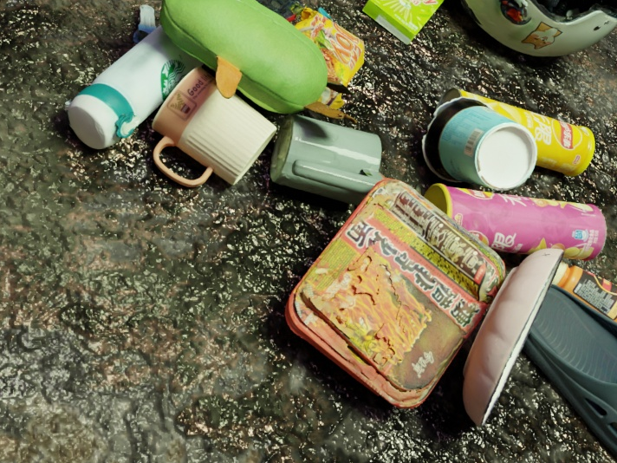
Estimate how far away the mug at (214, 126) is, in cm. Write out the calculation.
Edges: (164, 101), (249, 168)
True size parallel to the image plane ≈ 11.5 cm
Size in the image = √((249 - 164)² + (168 - 101)²) = 108 px
Focal length ≈ 800 px
Distance = focal length × true size / size in the image = 800 × 11.5 / 108 = 85.2 cm
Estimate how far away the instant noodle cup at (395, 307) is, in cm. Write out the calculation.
Edges: (452, 219), (340, 367)
True size parallel to the image plane ≈ 18.5 cm
Size in the image = √((452 - 340)² + (367 - 219)²) = 186 px
Distance = focal length × true size / size in the image = 800 × 18.5 / 186 = 79.6 cm
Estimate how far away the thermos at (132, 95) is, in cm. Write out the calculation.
Edges: (78, 138), (175, 45)
True size parallel to the image plane ≈ 14.5 cm
Size in the image = √((175 - 78)² + (138 - 45)²) = 134 px
Distance = focal length × true size / size in the image = 800 × 14.5 / 134 = 86.6 cm
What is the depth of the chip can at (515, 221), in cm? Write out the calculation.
Edges: (427, 199), (606, 224)
True size parallel to the image plane ≈ 21.0 cm
Size in the image = √((606 - 427)² + (224 - 199)²) = 181 px
Distance = focal length × true size / size in the image = 800 × 21.0 / 181 = 92.8 cm
